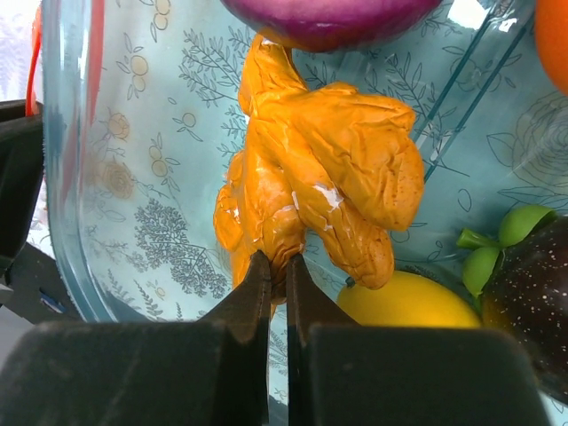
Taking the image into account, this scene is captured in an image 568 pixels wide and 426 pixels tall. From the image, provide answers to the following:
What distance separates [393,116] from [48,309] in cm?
40.4

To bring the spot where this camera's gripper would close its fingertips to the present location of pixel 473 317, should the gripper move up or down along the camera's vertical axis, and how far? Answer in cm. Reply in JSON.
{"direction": "down", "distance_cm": 2.1}

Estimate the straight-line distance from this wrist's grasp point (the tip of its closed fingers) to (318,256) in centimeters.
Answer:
5.3

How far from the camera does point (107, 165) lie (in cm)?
24.1

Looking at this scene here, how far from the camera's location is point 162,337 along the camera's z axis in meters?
0.033

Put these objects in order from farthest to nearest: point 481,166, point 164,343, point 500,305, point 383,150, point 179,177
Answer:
point 179,177 > point 481,166 > point 500,305 > point 383,150 > point 164,343

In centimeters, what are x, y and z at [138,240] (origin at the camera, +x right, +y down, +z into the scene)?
(-10.8, 1.7, 25.8)

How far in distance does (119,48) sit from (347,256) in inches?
7.25

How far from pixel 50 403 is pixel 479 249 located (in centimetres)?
14.0

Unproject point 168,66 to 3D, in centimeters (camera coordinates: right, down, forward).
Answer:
(-6.4, -8.3, 19.1)

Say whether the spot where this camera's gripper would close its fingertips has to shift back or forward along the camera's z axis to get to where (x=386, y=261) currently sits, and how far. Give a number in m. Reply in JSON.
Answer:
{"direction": "back", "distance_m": 0.044}

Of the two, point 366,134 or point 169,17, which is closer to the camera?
point 366,134

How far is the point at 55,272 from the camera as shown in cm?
32.7

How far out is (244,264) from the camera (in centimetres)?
15.7

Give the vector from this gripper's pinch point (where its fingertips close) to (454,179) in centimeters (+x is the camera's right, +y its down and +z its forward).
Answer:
(7.7, -3.6, 0.4)

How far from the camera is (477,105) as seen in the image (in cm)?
13.9

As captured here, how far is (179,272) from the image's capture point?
252 millimetres

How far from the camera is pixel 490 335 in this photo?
33mm

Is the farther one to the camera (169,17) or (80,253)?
(169,17)

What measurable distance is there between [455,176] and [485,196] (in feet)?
0.051

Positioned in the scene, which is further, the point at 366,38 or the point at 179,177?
the point at 179,177

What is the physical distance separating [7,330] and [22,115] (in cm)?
35.9

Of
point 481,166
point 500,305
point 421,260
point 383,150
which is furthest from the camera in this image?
point 421,260

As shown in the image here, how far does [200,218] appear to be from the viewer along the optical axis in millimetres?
224

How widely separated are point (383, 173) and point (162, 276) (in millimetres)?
216

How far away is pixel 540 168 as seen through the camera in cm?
13.8

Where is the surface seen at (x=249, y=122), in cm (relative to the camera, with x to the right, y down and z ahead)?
(-1.2, -3.4, 12.6)
